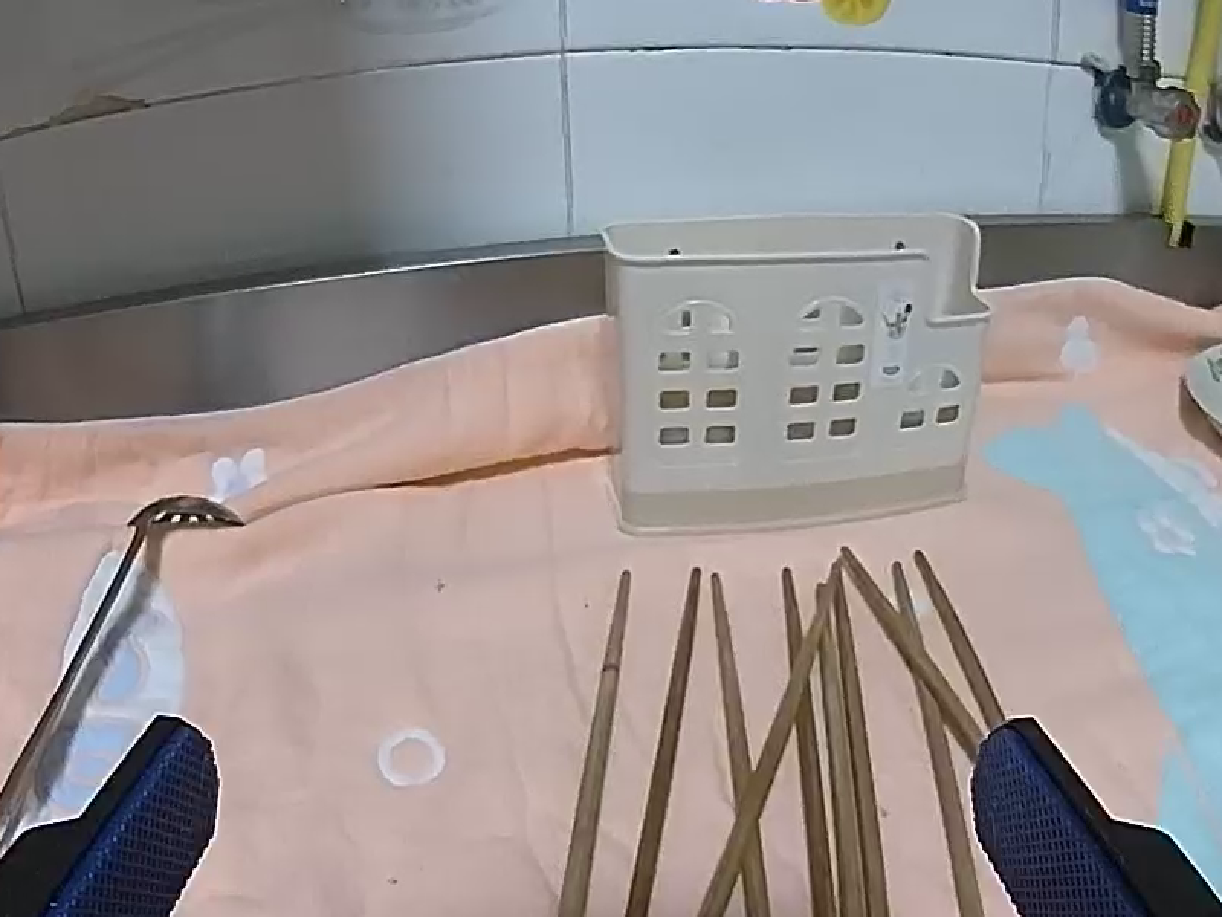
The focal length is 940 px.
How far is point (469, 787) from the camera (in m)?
0.33
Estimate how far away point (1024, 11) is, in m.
0.52
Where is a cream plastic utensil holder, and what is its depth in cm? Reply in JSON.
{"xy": [793, 378], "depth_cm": 43.3}
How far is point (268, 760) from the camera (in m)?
0.33
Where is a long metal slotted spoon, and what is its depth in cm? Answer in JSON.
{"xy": [34, 743], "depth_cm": 32.1}
